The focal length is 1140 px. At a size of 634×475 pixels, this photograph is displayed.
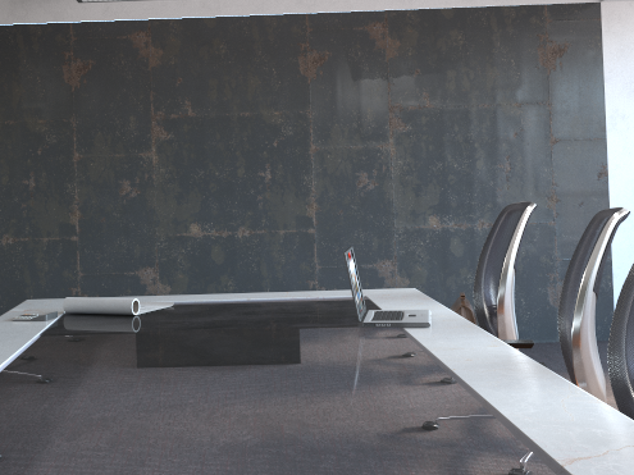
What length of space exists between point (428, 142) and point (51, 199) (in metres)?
2.88

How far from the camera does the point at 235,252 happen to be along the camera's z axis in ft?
28.3

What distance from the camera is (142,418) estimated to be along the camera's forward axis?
9.11 ft

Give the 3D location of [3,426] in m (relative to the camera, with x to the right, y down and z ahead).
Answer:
(-0.75, 0.45, 2.69)

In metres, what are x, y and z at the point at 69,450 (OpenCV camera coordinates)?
(-0.54, 0.46, 2.46)

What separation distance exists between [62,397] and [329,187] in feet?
18.7

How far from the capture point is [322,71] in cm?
860

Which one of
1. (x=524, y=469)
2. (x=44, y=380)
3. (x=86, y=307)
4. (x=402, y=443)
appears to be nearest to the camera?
(x=524, y=469)

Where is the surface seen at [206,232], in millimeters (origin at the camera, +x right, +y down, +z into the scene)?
(-834, -38, 8593)

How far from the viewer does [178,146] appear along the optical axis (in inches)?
336

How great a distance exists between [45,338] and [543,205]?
5.37 m

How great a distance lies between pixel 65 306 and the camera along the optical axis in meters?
4.91

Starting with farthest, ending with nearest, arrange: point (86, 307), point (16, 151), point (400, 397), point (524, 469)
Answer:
point (16, 151)
point (86, 307)
point (400, 397)
point (524, 469)

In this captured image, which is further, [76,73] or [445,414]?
[76,73]

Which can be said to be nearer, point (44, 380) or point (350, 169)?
point (44, 380)

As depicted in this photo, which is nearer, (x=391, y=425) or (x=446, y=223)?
(x=391, y=425)

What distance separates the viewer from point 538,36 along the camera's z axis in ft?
28.6

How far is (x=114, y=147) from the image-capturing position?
8501mm

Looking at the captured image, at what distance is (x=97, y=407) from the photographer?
9.53 feet

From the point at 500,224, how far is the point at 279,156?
3.48 metres

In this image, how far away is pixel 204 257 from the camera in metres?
8.60

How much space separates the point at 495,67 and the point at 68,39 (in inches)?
128

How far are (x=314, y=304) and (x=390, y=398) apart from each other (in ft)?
7.01
